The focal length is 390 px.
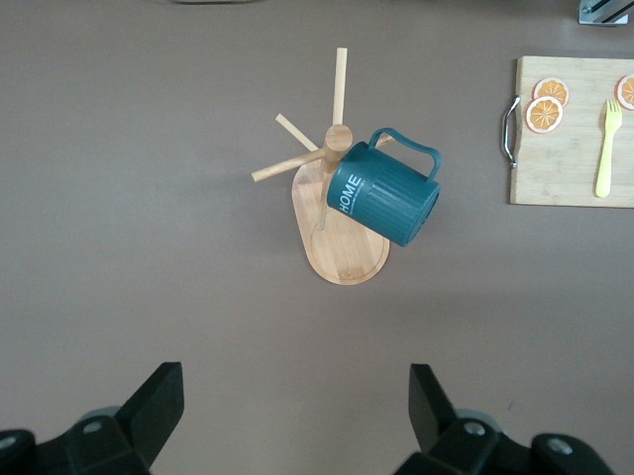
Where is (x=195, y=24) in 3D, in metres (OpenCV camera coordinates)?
(-0.199, -0.349, 0.610)

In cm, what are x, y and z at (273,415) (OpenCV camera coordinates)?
(-7.9, 29.6, 65.2)

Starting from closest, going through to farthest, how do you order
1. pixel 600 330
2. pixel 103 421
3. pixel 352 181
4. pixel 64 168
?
pixel 103 421, pixel 352 181, pixel 64 168, pixel 600 330

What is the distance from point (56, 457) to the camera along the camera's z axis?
100 millimetres

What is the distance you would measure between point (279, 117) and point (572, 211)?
51.9 centimetres

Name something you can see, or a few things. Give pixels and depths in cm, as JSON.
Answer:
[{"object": "cup", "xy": [381, 193], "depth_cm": 38.2}]

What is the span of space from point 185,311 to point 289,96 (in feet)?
1.288

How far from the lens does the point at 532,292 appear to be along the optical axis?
2.143 ft

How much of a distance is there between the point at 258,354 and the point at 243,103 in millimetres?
416

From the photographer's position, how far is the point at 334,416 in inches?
25.79

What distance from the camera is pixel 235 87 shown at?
0.618 metres

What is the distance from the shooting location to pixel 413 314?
2.128ft

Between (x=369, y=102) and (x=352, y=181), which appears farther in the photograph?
(x=369, y=102)

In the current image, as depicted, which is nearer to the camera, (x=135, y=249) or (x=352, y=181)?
(x=352, y=181)

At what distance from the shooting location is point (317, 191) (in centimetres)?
62.2

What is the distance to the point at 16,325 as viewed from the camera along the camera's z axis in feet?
2.061

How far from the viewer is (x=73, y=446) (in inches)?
3.85

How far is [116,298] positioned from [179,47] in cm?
42.2
